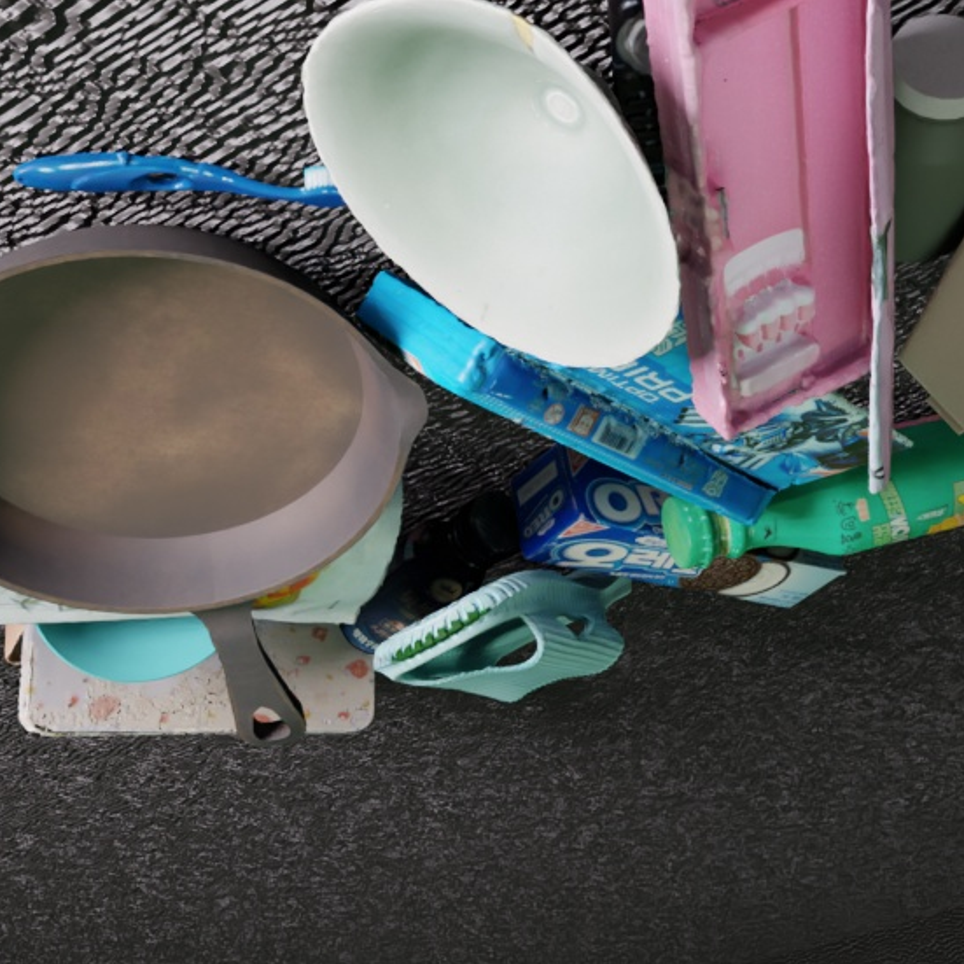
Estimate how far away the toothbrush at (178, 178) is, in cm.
64.8
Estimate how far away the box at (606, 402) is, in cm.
77.4
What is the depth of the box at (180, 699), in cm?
101.6
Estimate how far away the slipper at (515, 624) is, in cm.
96.9
